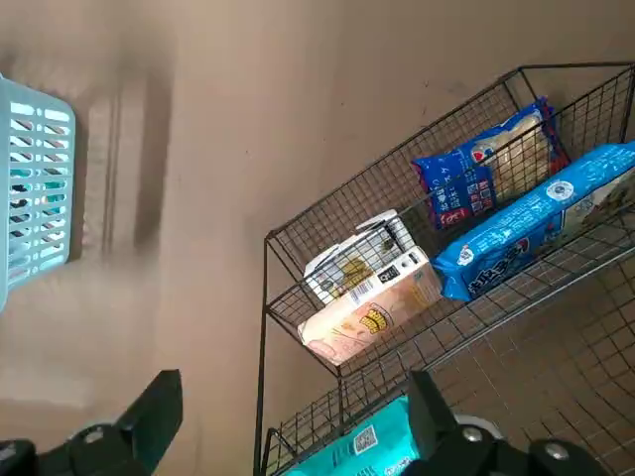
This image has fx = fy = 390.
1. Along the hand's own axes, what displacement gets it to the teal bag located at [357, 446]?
3.2 cm right, then 7.9 cm down, then 6.7 cm forward.
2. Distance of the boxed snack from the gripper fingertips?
24.4 cm.
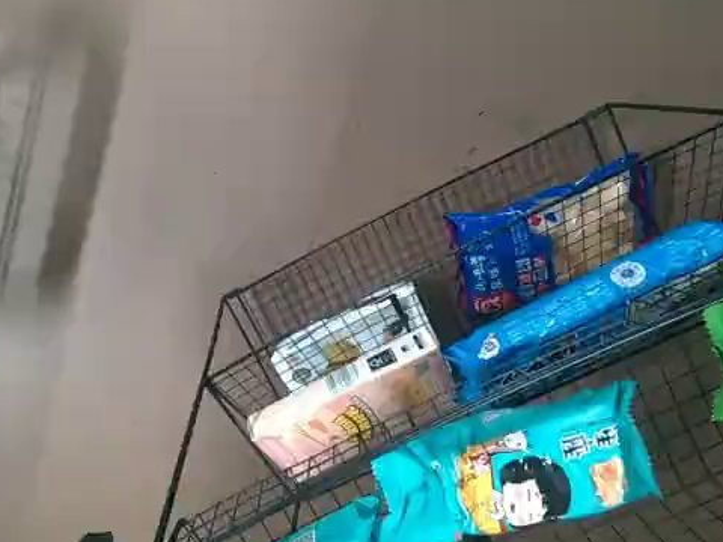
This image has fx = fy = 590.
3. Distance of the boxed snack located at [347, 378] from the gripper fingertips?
27.8 cm.
